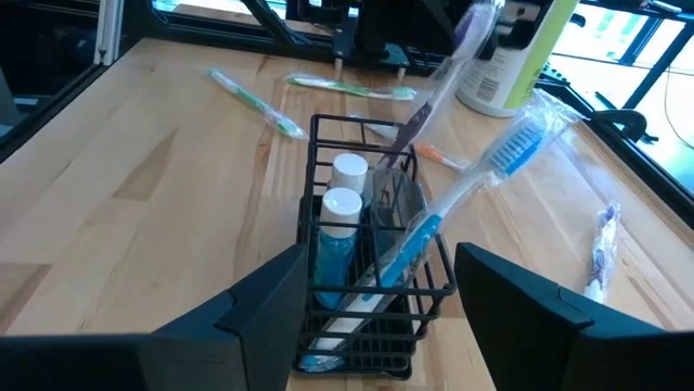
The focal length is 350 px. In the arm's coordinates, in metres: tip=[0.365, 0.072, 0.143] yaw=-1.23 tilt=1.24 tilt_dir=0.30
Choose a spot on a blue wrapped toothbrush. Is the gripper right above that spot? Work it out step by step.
Blue wrapped toothbrush: at (477, 179)
Where the gripper would land: below the picture
Offset right in the picture ≈ 0.052 m
Offset up in the picture ≈ 0.064 m
Picture right, in the arm's axes = (cos(yaw), sin(yaw)) = (cos(-1.23), sin(-1.23)) = (0.334, -0.942)
Picture up, in the arm's axes = (-sin(yaw), cos(yaw)) = (0.942, 0.334)
Move = offset right * picture right + offset up * picture up = 0.052 * (0.334, -0.942) + 0.064 * (0.942, 0.334) = (0.078, -0.028) m
Goal = tip + move = (0.365, 0.072) + (0.078, -0.028) = (0.443, 0.044) m
Distance to move = sqrt(0.078^2 + (-0.028)^2) = 0.083 m
Lined up (within 0.02 m)? 0.083 >= 0.02, so no
